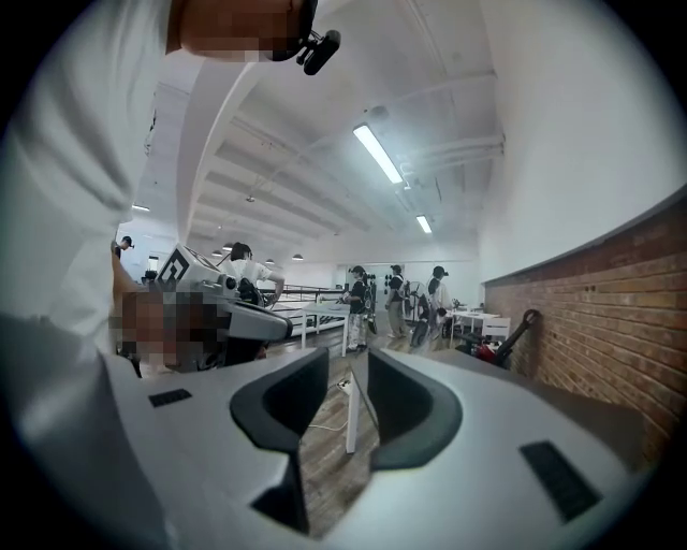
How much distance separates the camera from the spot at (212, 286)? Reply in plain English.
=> As far as I can tell, the spot at (212, 286) is 0.18 metres from the camera.
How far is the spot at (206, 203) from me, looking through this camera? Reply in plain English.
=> Seen from the camera, the spot at (206, 203) lies at a depth of 3.90 metres.
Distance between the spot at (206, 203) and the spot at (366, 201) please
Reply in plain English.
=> Measured point to point, the spot at (206, 203) and the spot at (366, 201) are 4.98 metres apart.
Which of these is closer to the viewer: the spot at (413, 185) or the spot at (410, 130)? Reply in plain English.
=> Weighing the spot at (413, 185) against the spot at (410, 130) for camera distance, the nearer is the spot at (410, 130).
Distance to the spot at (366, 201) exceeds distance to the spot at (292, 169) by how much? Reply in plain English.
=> Relative to the camera, the spot at (366, 201) is deeper than the spot at (292, 169) by 1.27 metres.
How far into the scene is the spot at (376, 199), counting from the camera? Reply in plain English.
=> The estimated depth of the spot at (376, 199) from the camera is 4.20 metres.
